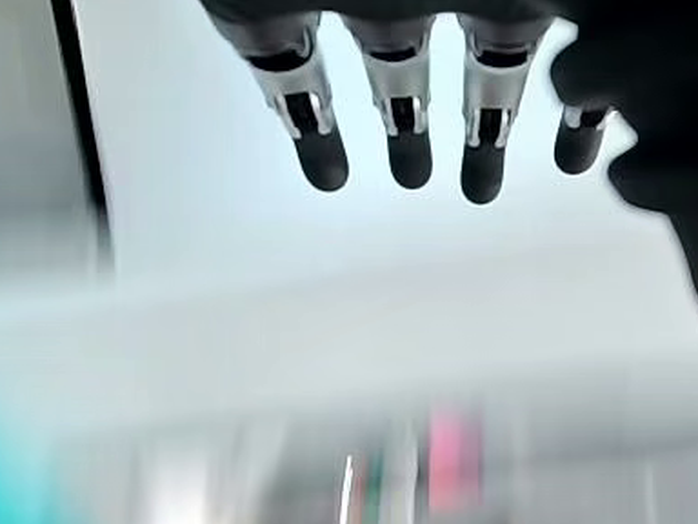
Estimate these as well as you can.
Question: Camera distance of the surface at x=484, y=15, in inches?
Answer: 3.4 in.

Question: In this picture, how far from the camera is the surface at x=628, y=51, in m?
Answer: 0.059 m.

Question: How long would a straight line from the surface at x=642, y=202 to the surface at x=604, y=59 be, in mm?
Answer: 20 mm.

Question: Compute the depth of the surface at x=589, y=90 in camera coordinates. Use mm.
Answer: 67 mm.

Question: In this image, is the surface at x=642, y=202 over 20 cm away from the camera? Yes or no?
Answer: No.

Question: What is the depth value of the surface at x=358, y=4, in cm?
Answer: 8.5 cm.

